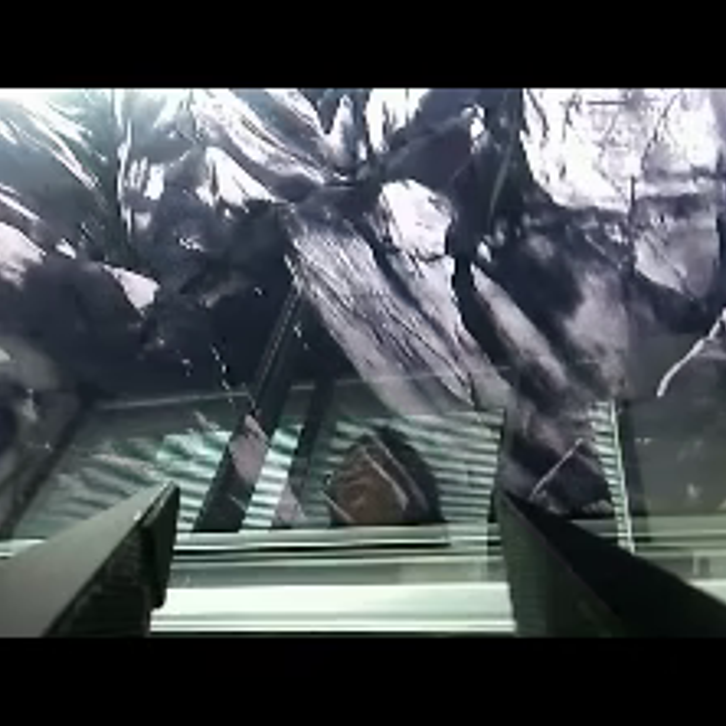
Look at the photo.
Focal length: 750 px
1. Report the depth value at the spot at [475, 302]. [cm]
The spot at [475, 302] sits about 31.7 centimeters away.
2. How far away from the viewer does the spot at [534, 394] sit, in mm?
Maybe 341 millimeters.
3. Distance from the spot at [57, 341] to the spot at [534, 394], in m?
Roughly 0.227 meters in a straight line.
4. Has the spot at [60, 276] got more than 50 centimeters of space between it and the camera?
No.
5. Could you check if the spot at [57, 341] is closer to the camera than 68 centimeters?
Yes.
